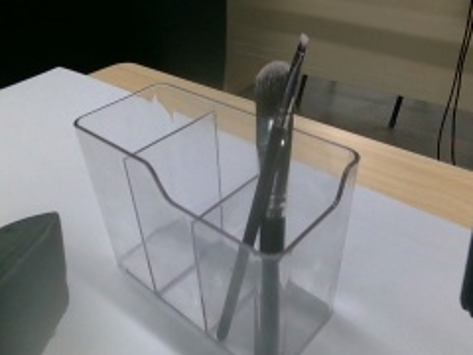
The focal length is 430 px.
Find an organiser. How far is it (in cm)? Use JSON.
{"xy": [166, 141], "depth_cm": 20.4}
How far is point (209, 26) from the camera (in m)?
1.251
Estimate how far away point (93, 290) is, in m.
0.256
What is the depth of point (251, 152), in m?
0.216
